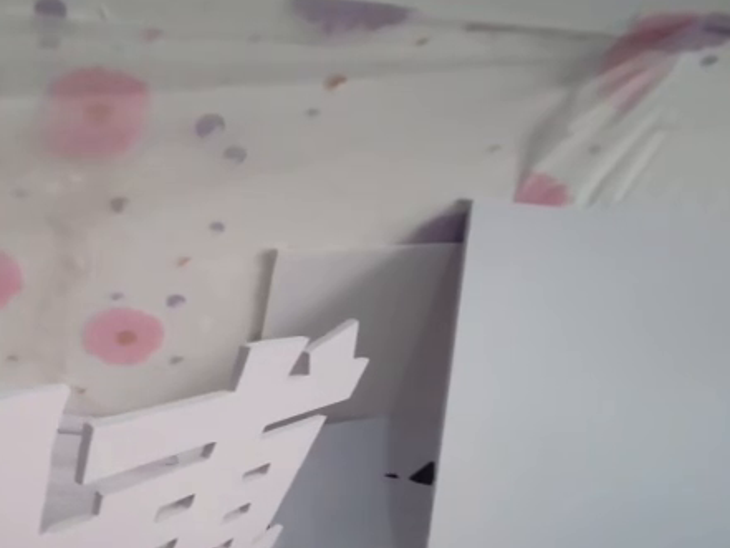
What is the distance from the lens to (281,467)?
0.277 metres

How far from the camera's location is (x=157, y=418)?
162 millimetres

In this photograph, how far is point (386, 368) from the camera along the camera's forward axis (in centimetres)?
55.5

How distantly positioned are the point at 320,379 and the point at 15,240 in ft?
0.996

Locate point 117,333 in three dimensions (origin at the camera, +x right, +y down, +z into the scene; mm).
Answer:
(-199, 55, 450)

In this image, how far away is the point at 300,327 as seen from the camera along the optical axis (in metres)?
0.505

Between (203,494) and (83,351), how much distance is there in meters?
0.298

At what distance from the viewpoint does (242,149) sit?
0.437 m

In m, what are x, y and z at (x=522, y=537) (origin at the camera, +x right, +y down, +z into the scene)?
(0.117, 0.245, 0.421)

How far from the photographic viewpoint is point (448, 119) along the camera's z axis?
0.484 m

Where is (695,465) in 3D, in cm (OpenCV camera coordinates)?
(22.6, 19.1, 50.0)

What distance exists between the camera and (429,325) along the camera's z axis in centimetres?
54.8

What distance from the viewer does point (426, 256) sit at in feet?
1.717

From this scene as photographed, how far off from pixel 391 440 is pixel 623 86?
1.198ft

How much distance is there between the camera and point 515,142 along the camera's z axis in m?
0.506
